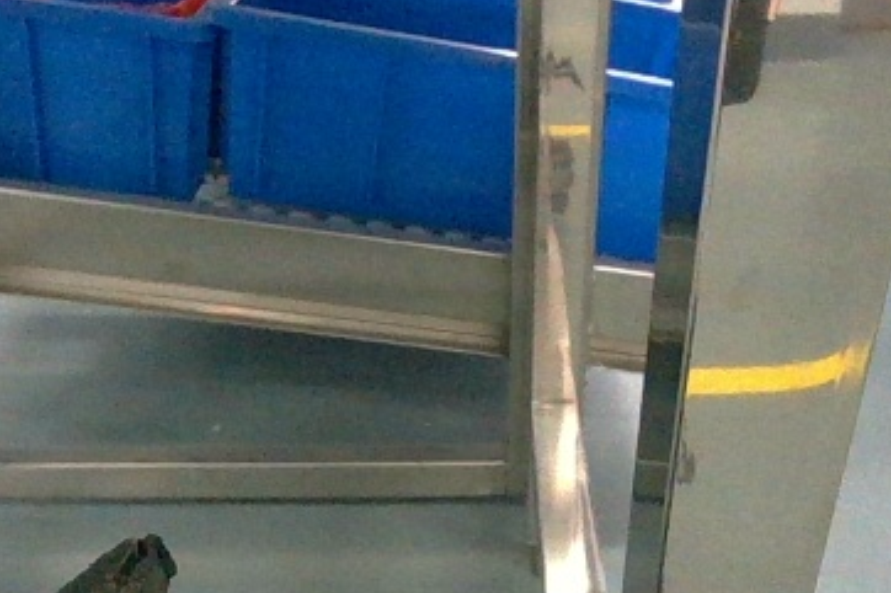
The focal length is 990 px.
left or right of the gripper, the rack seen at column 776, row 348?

Right

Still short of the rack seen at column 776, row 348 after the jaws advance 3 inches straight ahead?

Yes

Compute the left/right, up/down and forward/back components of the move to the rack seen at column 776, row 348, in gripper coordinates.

Right by 2.0 inches / down by 1.2 inches / forward by 3.8 inches

